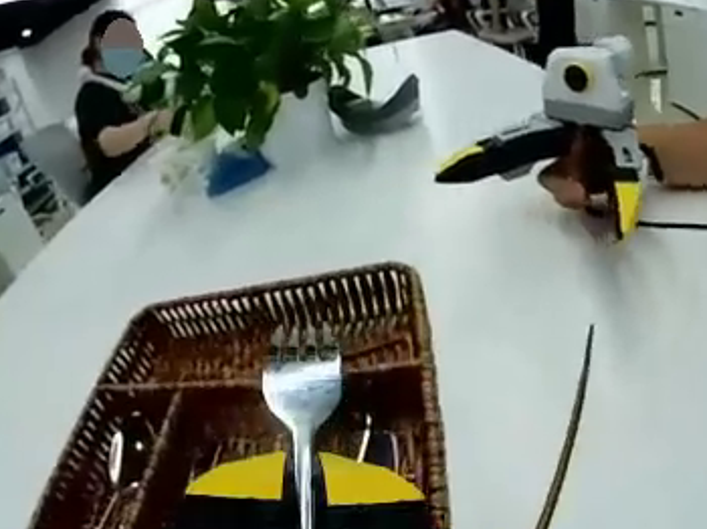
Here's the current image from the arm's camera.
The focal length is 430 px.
Q1. Give the depth of the spot at pixel (495, 11) relative to the camera.
A1. 104.6 inches

Q2. what depth is the spot at pixel (340, 431) at
A2. 10.2 inches

Q3. Does the spot at pixel (627, 126) appear closer to the camera than the spot at pixel (495, 517) in this picture? (Y/N)
A3. N

Q4. What's the camera depth reading for the spot at pixel (152, 142)?
A4. 49.2 inches

Q5. what is distance of the spot at pixel (200, 77) to the camera
A5. 21.7 inches

